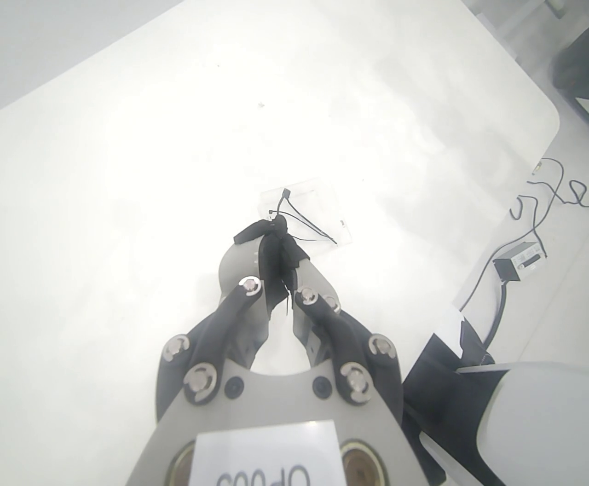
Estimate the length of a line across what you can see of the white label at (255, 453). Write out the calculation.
Physical size: about 3.4 cm
Edges: (194, 453), (339, 453)
Apparent size = 339 - 194 = 145 px
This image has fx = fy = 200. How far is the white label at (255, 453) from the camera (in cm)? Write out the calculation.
Depth = focal length * physical size / apparent size = 200 * 3.4 / 145 = 4.7 cm
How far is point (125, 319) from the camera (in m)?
0.232
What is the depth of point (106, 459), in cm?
21.2
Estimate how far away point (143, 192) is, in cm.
25.3
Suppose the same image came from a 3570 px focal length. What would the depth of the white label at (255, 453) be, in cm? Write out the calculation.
Depth = focal length * physical size / apparent size = 3570 * 3.4 / 145 = 83.7 cm
